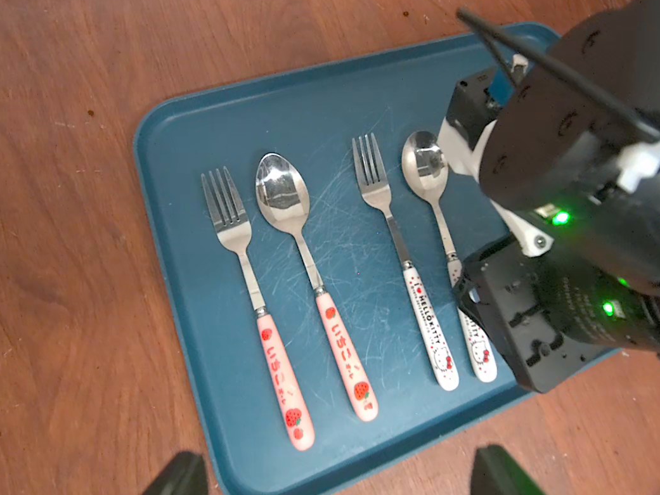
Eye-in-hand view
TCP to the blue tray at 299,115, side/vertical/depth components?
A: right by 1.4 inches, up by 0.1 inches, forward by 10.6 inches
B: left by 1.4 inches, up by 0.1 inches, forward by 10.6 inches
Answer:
B: left by 1.4 inches, up by 0.1 inches, forward by 10.6 inches
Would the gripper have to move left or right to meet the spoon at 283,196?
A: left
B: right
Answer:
A: left
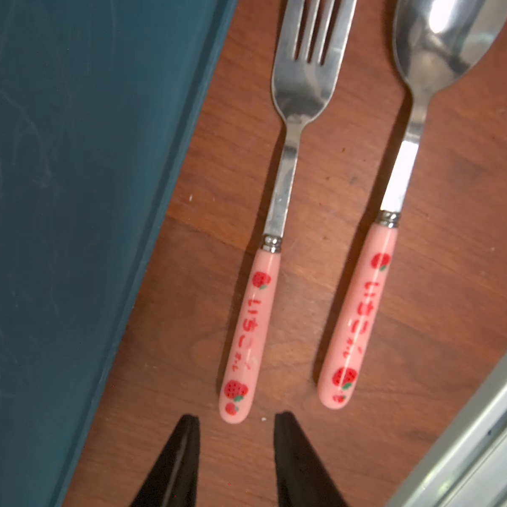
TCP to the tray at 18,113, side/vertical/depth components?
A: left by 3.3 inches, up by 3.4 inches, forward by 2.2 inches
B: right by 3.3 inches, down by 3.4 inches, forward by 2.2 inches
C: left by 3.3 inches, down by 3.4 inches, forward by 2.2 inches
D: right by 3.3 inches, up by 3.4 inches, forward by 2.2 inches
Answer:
A: left by 3.3 inches, up by 3.4 inches, forward by 2.2 inches
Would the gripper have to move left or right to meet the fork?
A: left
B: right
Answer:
B: right
